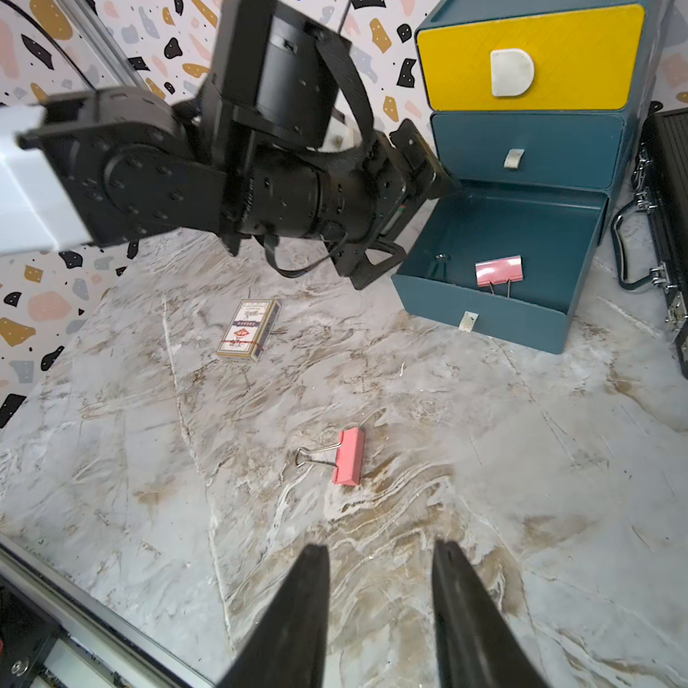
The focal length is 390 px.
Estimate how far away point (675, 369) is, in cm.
34.5
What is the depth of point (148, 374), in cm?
56.0
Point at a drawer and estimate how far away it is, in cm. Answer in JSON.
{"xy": [582, 44], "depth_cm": 29.3}
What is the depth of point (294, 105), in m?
0.22
